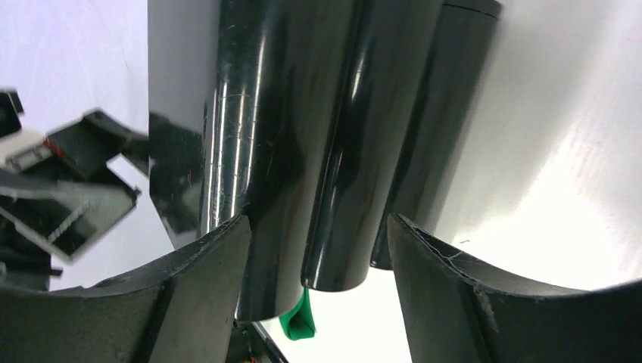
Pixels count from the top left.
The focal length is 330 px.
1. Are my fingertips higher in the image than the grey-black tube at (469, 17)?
No.
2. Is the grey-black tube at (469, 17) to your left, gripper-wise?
No
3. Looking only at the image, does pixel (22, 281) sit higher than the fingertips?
No.
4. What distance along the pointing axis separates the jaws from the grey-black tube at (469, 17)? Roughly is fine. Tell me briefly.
113 millimeters ahead.
